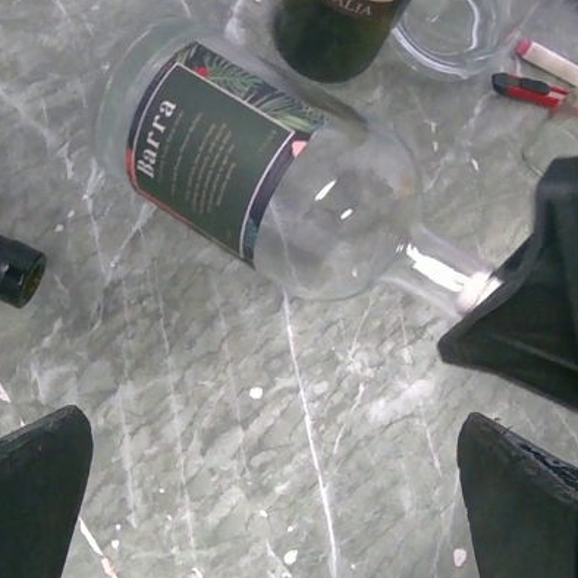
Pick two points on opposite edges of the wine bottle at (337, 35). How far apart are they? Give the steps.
Actual size ≈ 7.4 cm
Edge pixels: (273, 35), (388, 35)
Apparent size = 388 - 273 = 115 px
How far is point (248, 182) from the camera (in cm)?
27.0
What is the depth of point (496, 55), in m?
0.462
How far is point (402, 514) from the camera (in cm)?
38.1
